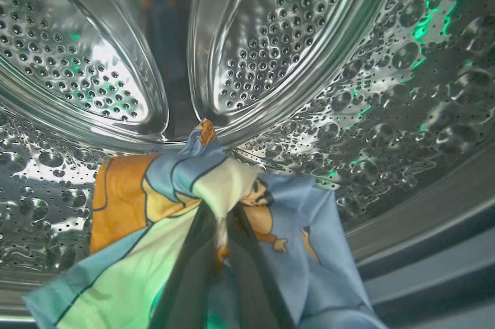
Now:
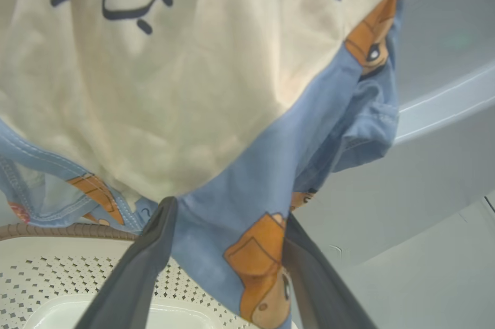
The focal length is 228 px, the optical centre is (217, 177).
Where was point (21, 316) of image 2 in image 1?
out of view
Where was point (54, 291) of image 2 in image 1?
out of view
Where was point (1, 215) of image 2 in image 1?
out of view
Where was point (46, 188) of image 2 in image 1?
out of view
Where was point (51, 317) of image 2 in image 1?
out of view
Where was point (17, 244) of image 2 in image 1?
out of view
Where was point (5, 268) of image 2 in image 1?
out of view
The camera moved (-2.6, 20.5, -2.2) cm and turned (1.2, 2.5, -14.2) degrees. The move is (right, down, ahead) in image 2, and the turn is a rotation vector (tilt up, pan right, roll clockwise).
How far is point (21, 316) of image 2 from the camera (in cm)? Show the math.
Match in image 1: out of view, so can't triangulate
Depth ≈ 24.7 cm
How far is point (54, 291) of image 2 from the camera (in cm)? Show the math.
Match in image 1: out of view, so can't triangulate
Depth ≈ 26.4 cm
